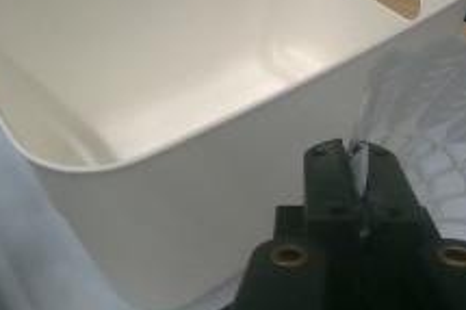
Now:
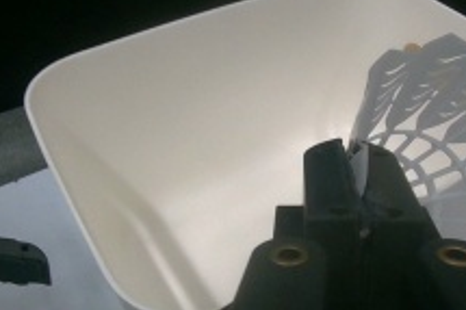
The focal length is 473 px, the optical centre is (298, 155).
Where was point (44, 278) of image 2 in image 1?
out of view
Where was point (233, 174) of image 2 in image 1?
[176, 96]
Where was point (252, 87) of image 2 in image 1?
[187, 1]
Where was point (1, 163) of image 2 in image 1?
out of view
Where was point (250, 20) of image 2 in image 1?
out of view
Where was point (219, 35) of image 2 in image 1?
out of view
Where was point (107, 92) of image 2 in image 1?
out of view
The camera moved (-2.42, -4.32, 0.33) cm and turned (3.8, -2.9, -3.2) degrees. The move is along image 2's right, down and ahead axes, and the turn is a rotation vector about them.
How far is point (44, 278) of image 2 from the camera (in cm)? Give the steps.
In image 1: out of view, so can't triangulate
Depth ~ 20.7 cm
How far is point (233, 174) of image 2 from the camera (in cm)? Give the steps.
In image 1: (176, 96)
Lens distortion: small
Without the rotation = (176, 96) rotated by (-3.8, 2.9, 3.2) degrees = (204, 122)
Parallax in y = 122 - 174 = -52 px
Pixels from centre = 122 - 155 = -33 px
Depth = (focal length * move down - pixels from centre * move ahead) / parallax = (473 * (-4.32) - (-33) * 0.33) / (-52) = (-2043.36 - (-10.89)) / (-52) = -2032.47 / (-52) = 39.1 cm
